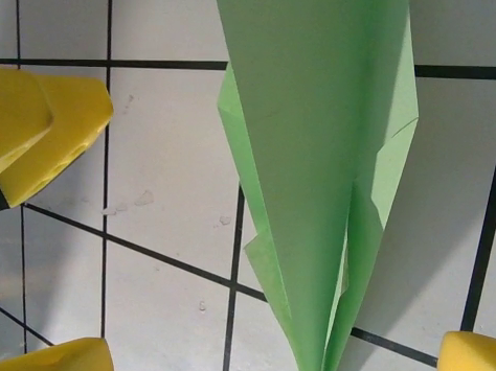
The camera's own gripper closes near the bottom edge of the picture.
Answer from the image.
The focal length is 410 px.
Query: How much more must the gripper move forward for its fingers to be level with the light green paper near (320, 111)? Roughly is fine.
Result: about 6 cm
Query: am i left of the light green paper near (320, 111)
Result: yes
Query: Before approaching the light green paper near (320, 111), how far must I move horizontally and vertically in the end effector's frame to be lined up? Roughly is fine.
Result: 2 cm to the right / 4 cm up
